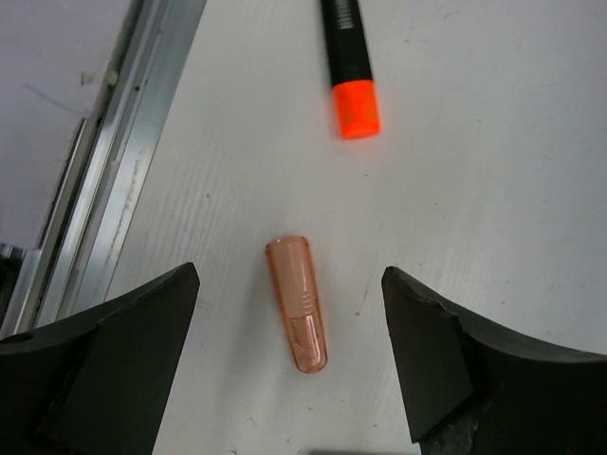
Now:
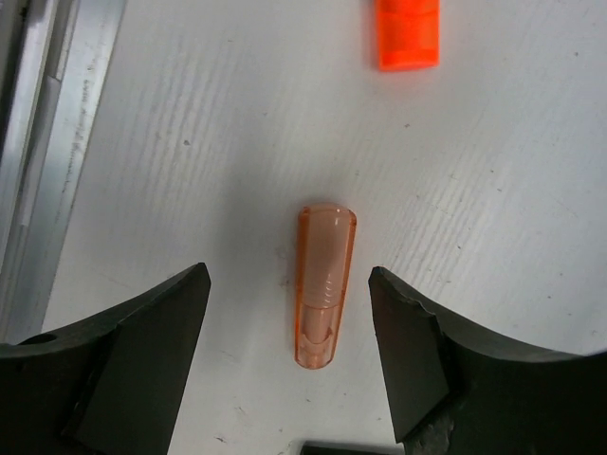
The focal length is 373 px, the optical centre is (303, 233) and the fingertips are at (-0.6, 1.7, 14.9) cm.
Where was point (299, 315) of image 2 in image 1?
[288, 328]
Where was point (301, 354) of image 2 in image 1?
[300, 362]
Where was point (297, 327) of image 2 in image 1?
[290, 339]
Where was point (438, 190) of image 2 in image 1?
[396, 220]
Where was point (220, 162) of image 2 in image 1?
[232, 208]
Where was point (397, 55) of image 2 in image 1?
[351, 127]
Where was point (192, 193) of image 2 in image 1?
[211, 232]
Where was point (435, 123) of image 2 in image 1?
[387, 172]
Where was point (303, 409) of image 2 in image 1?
[307, 418]
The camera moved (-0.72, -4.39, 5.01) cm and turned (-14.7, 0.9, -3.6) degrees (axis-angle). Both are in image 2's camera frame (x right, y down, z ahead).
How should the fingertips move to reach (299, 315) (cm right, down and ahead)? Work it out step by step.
In image 1: (288, 328)
Lens distortion: small
With the camera's turn undone = (288, 328) rotated by (14.7, -0.9, 3.6) degrees = (280, 229)
Shift in y = 229 − 315 = -86 px
Pixels from centre = 229 − 233 = -4 px
Depth = (focal length × move down − pixels from centre × move ahead) / shift = (373 × (-4.39) − (-4) × 5.01) / (-86) = (-1637.47 − (-20.04)) / (-86) = -1617.43 / (-86) = 18.8 cm
Right of the camera = (x − centre x) × depth / focal length = (299 − 303) × 18.8 / 373 = -0.2 cm
Down from the camera = (y − centre y) × depth / focal length = (315 − 233) × 18.8 / 373 = 4.1 cm
Offset = (right, down, depth) − fingertips = (-0.2, 4.1, 18.8) − (-0.6, 1.7, 14.9) = (0.4, 2.4, 3.9) cm
Between the fingers? no
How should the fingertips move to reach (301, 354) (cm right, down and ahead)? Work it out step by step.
In image 1: (300, 362)
Lens distortion: small
With the camera's turn undone = (300, 362) rotated by (14.7, -0.9, 3.6) degrees = (290, 261)
Shift in y = 261 − 354 = -93 px
Pixels from centre = 261 − 233 = 28 px
Depth = (focal length × move down − pixels from centre × move ahead) / shift = (373 × (-4.39) − 28 × 5.01) / (-93) = (-1637.47 − 140.28) / (-93) = -1777.75 / (-93) = 19.1 cm
Right of the camera = (x − centre x) × depth / focal length = (301 − 303) × 19.1 / 373 = -0.1 cm
Down from the camera = (y − centre y) × depth / focal length = (354 − 233) × 19.1 / 373 = 6.2 cm
Offset = (right, down, depth) − fingertips = (-0.1, 6.2, 19.1) − (-0.6, 1.7, 14.9) = (0.5, 4.5, 4.2) cm
Between the fingers? no
